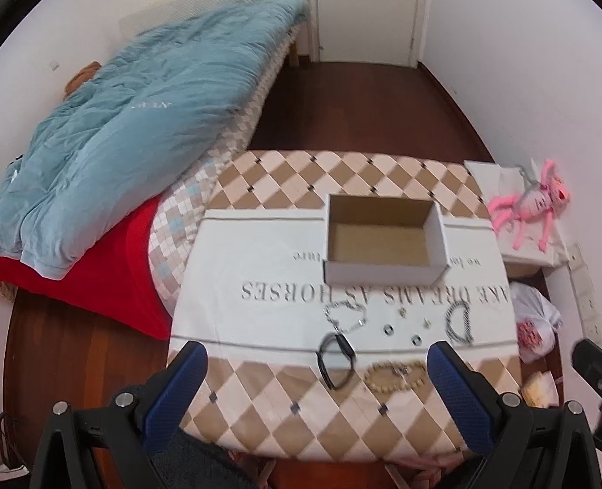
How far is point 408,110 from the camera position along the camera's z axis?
143.9 cm

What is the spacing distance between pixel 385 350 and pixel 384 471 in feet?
1.849

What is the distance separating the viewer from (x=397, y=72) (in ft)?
5.863

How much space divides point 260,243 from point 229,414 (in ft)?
0.916

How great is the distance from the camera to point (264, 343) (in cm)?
36.3

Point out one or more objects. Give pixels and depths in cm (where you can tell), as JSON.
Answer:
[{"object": "blue duvet", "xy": [117, 122], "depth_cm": 42.8}, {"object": "black band", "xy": [335, 360]}, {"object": "chunky silver bracelet", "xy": [459, 323]}, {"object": "thin silver chain", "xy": [343, 314]}, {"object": "checkered cloth", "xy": [270, 387], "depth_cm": 32.9}, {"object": "wooden bead bracelet", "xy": [395, 375]}]

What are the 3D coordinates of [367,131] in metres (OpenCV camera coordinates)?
(0.347, -0.614, 1.324)

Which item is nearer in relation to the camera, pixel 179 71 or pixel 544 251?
pixel 544 251

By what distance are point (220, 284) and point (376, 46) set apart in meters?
2.321

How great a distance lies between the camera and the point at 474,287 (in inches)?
14.80

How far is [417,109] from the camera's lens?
145.0 centimetres

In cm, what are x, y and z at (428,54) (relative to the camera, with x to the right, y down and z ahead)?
(100.2, -158.6, 159.2)

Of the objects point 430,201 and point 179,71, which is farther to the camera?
point 179,71

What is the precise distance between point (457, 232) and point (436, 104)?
1.563 meters

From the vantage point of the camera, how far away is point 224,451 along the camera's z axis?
0.960 ft

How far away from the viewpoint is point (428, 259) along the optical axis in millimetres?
404

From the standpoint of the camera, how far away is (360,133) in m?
1.320

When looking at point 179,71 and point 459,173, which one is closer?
point 459,173
